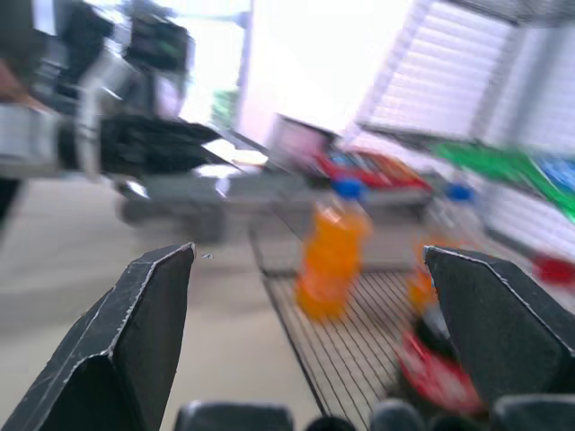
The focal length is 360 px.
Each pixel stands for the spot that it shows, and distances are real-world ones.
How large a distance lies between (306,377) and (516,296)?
11.16 inches

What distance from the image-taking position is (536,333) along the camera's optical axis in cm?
6.2

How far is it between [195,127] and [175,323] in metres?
0.279

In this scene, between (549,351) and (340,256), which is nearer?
(549,351)

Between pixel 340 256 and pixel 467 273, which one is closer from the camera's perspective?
pixel 467 273

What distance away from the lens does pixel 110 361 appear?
0.058 m

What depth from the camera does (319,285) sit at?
36.8cm

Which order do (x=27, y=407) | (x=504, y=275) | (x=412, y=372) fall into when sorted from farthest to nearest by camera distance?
1. (x=412, y=372)
2. (x=504, y=275)
3. (x=27, y=407)

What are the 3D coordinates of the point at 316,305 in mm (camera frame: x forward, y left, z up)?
(383, -36, -97)

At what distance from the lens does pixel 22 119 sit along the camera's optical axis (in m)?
0.314

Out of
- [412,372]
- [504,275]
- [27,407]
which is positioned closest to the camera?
[27,407]

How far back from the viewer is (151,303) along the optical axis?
7.0cm

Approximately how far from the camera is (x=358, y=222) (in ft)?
1.137

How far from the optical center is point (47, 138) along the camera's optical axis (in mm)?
318

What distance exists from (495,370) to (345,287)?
0.988 ft

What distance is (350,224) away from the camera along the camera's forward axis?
33.9 cm

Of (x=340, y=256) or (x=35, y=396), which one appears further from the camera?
(x=340, y=256)

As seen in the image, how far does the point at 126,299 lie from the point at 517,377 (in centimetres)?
7.6

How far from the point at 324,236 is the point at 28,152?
11.17 inches

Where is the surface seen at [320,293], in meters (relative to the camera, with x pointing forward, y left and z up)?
(0.372, -0.039, -0.081)

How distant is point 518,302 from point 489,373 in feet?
0.063

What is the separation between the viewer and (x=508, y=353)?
0.227 ft

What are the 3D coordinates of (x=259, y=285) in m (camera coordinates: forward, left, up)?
(0.435, 0.029, -0.086)
